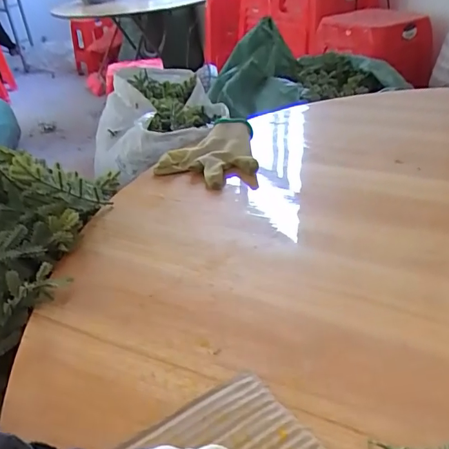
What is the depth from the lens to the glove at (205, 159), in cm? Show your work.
Edge pixels: (153, 173), (252, 136)
Actual size across the line of sight ~ 15.6 cm
Size in the image = sqrt((252 - 153)**2 + (173 - 136)**2) = 106 px
Focal length ~ 460 px
Distance = focal length * actual size / size in the image = 460 * 15.6 / 106 = 67.7 cm
